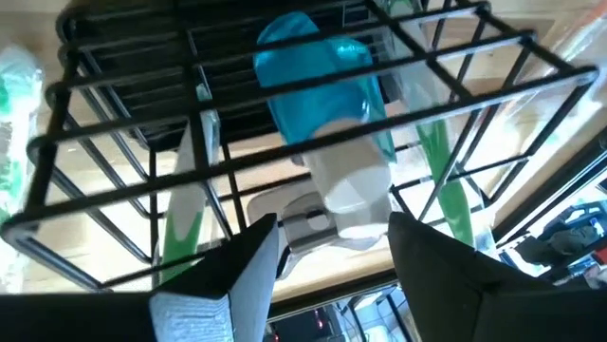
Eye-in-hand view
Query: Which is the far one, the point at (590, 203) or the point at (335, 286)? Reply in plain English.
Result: The point at (590, 203), by depth.
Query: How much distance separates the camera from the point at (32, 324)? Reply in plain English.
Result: About 0.035 m from the camera.
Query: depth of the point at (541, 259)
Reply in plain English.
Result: Estimated at 2.383 m.
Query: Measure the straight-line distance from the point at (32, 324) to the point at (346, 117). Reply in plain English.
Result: About 0.084 m apart.
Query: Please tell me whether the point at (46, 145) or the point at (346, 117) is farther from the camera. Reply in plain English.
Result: The point at (346, 117) sits farther back.
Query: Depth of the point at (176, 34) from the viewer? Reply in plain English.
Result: Looks like 0.122 m.
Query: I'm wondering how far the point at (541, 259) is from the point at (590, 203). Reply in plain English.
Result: I get 0.717 m.
